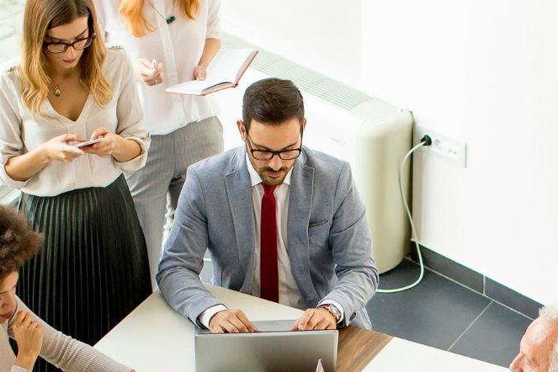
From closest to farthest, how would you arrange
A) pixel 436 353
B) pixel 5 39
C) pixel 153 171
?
1. pixel 436 353
2. pixel 153 171
3. pixel 5 39

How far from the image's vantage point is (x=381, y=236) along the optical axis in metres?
4.75

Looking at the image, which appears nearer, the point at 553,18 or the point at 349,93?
the point at 553,18

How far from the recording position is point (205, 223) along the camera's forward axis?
3207 millimetres

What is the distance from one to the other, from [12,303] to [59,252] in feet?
2.08

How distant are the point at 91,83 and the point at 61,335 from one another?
2.67ft

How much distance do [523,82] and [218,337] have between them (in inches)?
78.1

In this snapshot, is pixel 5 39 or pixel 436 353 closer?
pixel 436 353

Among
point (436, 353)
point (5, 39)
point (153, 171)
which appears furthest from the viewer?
point (5, 39)

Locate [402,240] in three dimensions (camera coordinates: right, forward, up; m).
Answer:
(0.58, 4.85, -0.25)

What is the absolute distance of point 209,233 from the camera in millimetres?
3214

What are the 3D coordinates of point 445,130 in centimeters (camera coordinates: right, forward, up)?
(72, 453, 24)

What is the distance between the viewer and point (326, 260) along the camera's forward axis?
327 cm

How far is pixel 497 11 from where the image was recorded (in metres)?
4.13

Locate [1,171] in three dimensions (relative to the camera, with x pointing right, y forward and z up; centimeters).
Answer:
(-86, 319, 5)

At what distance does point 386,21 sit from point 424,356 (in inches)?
82.2

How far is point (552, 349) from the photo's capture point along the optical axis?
2.33 m

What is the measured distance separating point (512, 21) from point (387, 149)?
82 cm

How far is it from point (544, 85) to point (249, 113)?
5.12 feet

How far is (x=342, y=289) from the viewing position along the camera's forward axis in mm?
3071

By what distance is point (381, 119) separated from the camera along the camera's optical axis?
4565 mm

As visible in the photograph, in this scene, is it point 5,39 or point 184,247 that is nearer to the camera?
point 184,247

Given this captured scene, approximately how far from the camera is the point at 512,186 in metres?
4.32
